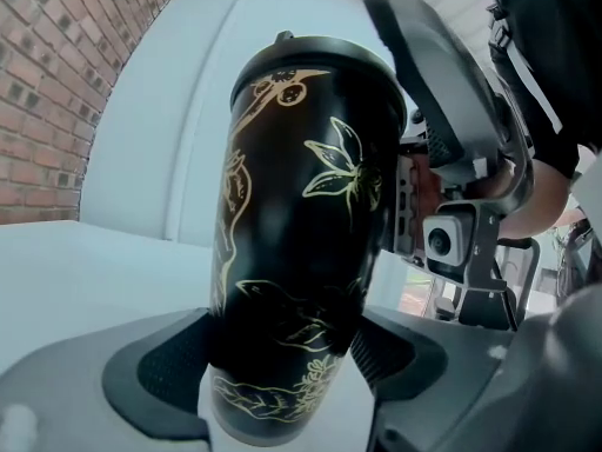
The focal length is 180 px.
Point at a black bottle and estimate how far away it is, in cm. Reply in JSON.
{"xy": [299, 256], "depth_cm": 6.9}
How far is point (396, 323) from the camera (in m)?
0.073
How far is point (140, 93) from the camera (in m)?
0.466
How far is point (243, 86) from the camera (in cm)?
7.7
